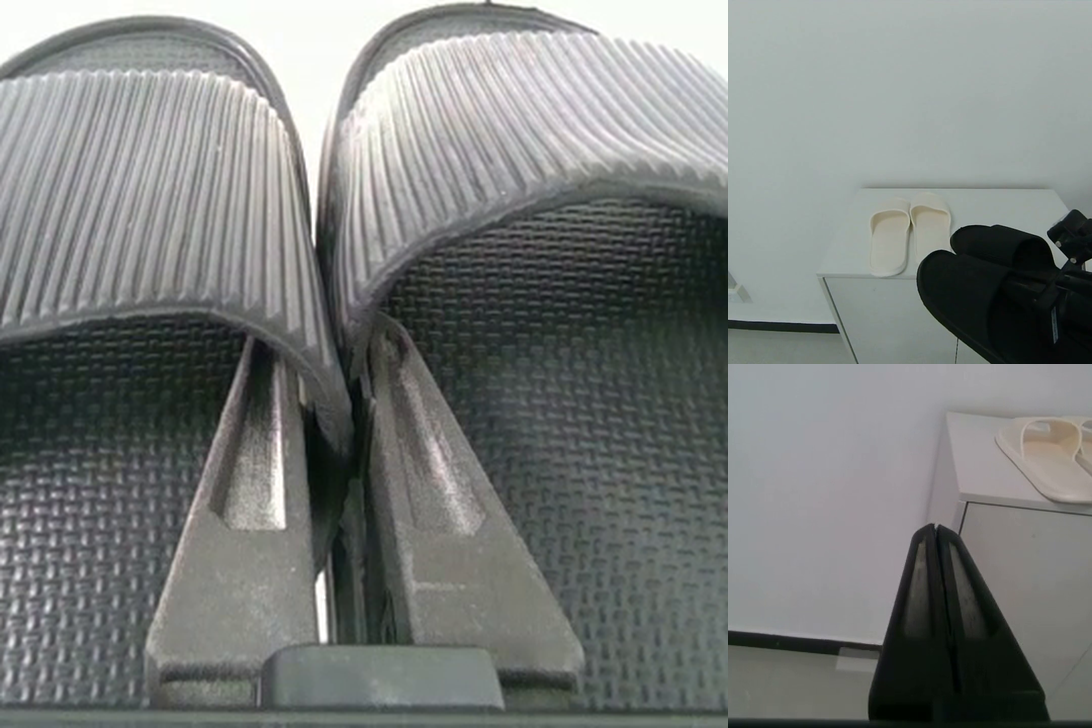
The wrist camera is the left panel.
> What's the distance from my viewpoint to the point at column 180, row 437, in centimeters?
Looks like 10.7 cm.
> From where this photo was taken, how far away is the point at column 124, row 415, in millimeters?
Its depth is about 108 mm.
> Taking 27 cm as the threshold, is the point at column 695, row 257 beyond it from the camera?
no
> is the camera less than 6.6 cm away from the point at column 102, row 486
no
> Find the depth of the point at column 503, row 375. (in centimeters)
12.0 cm, roughly.
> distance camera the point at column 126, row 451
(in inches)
About 4.1 in from the camera.
